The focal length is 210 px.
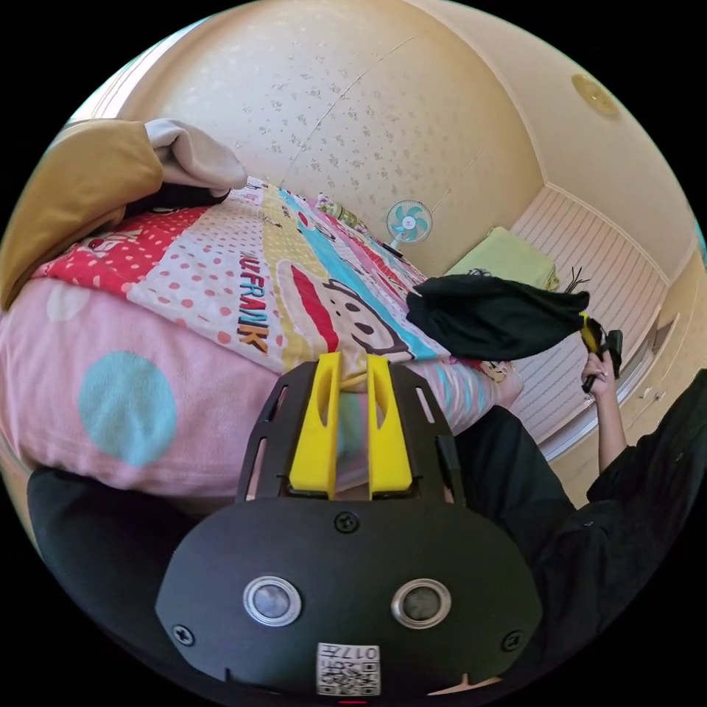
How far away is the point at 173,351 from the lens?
0.109 m

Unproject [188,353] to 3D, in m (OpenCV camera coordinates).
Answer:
(-0.119, -0.005, 0.116)

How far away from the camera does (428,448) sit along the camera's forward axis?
0.072 metres

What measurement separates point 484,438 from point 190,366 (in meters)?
0.645

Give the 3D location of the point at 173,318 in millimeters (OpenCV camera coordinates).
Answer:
(-133, -30, 112)

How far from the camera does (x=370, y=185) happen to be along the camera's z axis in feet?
4.739

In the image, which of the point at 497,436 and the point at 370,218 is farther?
the point at 370,218

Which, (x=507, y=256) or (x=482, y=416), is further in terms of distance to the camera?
(x=507, y=256)

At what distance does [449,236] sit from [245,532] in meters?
2.773

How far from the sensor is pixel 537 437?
2.033m

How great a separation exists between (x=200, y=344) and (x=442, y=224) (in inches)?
101.66

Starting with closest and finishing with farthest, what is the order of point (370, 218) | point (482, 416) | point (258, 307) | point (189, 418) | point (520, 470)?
1. point (189, 418)
2. point (258, 307)
3. point (520, 470)
4. point (482, 416)
5. point (370, 218)

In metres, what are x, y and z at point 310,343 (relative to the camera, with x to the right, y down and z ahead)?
(-0.044, -0.016, 0.189)

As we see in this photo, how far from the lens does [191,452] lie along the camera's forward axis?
0.105 meters

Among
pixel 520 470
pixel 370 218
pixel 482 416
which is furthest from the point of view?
pixel 370 218

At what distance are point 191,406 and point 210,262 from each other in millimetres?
171

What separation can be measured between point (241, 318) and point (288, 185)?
1783 millimetres

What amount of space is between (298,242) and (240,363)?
1.271 feet

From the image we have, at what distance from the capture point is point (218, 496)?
0.125m

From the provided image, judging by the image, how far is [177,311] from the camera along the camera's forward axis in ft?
0.379

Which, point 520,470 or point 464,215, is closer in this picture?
point 520,470

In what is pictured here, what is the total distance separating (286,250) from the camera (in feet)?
1.079

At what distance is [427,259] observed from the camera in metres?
2.244
